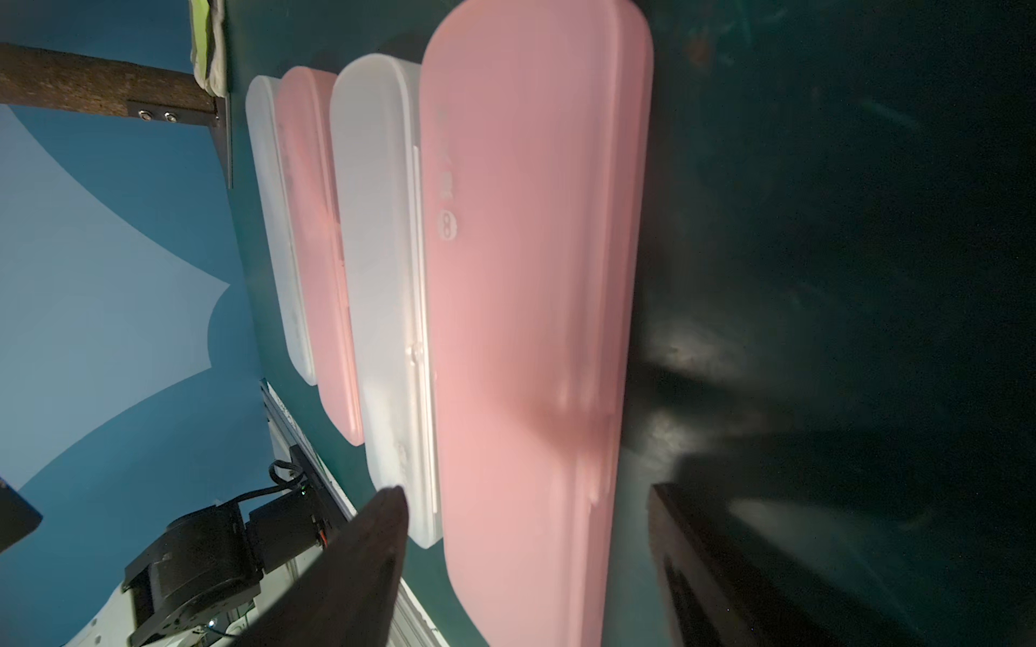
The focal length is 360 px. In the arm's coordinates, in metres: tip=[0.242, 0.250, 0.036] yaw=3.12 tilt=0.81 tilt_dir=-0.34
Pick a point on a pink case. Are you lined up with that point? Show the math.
Pink case: at (534, 70)
Going straight down, the gripper lands at: (565, 490)
Error right in the image ≈ -0.013 m
Error up in the image ≈ 0.103 m
Image right, in the arm's axes = (cos(yaw), sin(yaw)) = (cos(3.12), sin(3.12)) = (-1.000, 0.022)
Image up, in the arm's axes = (-sin(yaw), cos(yaw)) = (-0.022, -1.000)
Move = error right × image right + error up × image up = -0.013 × (-1.000, 0.022) + 0.103 × (-0.022, -1.000) = (0.011, -0.103) m
Goal = tip + move = (0.242, 0.250) + (0.011, -0.103) = (0.253, 0.147) m
Length of the move = √(0.011² + (-0.103)²) = 0.104 m
Lined up (within 0.02 m)? 0.104 ≥ 0.02, so no
